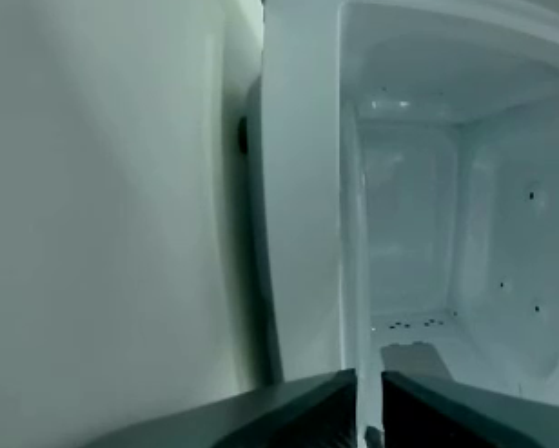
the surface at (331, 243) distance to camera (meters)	0.096
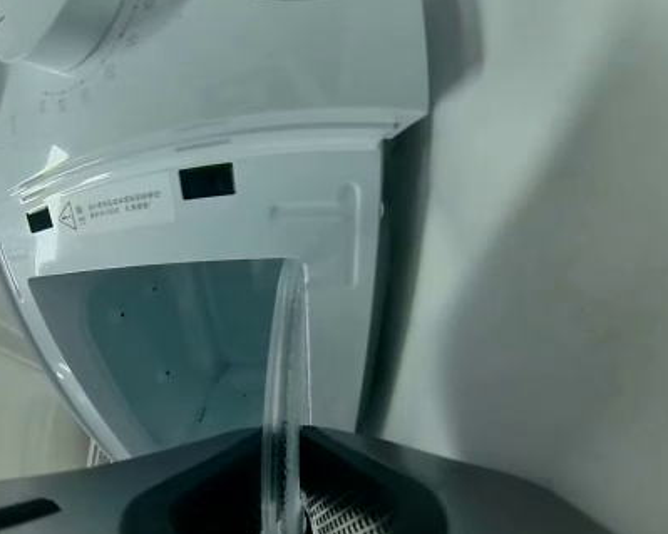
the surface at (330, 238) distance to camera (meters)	0.098
